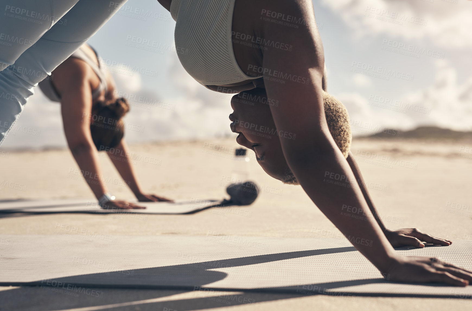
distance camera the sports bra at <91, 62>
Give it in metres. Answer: 1.61
